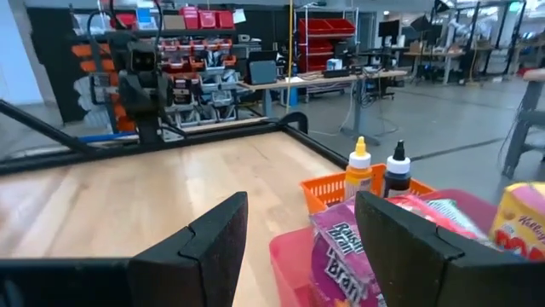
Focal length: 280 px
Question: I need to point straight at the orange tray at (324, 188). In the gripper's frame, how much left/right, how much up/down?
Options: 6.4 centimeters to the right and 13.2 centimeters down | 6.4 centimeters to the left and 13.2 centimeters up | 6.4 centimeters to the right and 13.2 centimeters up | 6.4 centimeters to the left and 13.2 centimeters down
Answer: 6.4 centimeters to the right and 13.2 centimeters down

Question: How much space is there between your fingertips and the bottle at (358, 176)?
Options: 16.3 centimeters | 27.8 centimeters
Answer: 27.8 centimeters

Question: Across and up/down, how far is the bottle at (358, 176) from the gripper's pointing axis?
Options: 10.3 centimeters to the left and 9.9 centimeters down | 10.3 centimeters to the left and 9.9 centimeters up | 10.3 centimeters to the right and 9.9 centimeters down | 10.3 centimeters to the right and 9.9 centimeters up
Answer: 10.3 centimeters to the right and 9.9 centimeters down

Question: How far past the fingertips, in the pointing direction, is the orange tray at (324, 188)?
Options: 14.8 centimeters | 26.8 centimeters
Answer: 26.8 centimeters

